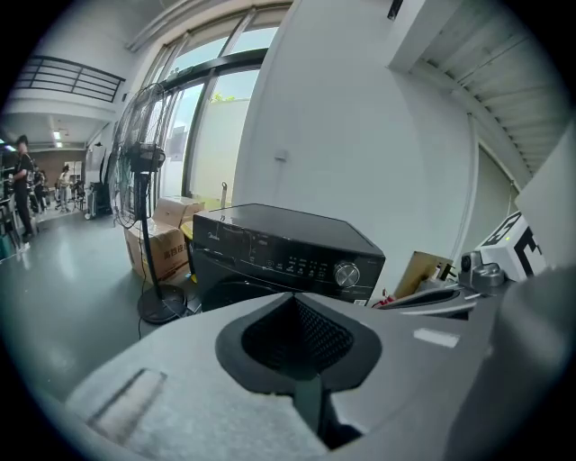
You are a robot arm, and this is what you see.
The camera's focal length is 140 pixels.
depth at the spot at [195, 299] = 91.0cm.
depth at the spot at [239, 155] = 101.7cm.
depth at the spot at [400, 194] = 90.1cm.
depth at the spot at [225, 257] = 38.0cm.
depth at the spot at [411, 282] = 98.5cm.
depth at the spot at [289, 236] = 34.2cm.
